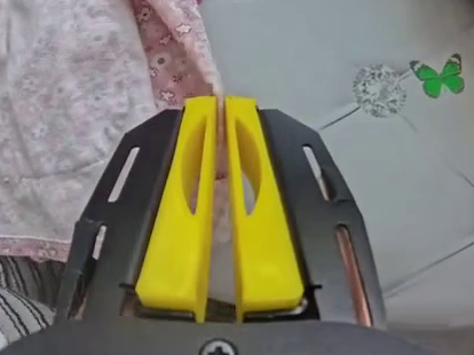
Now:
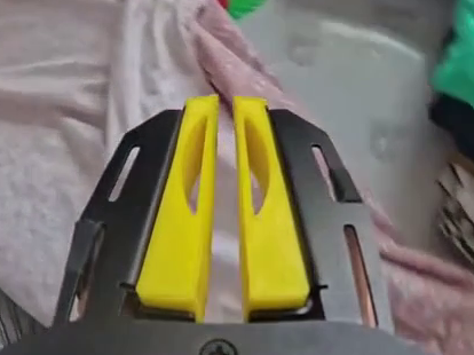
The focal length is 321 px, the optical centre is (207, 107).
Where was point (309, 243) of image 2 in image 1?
on the gripper
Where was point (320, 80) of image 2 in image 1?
out of view
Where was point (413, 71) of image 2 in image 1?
out of view
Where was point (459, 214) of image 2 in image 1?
out of view
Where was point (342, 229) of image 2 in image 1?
on the gripper
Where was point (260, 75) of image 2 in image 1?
out of view
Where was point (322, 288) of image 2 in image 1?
on the gripper
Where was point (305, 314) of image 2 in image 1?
on the gripper
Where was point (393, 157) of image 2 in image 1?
out of view
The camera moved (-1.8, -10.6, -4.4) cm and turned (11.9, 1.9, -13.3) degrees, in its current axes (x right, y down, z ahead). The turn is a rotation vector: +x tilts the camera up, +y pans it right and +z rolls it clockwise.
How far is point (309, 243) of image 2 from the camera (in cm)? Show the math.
In image 1: it moves with the camera, so can't triangulate
Depth ≈ 6.7 cm
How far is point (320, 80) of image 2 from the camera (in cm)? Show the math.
In image 1: out of view, so can't triangulate
Depth ≈ 31.0 cm
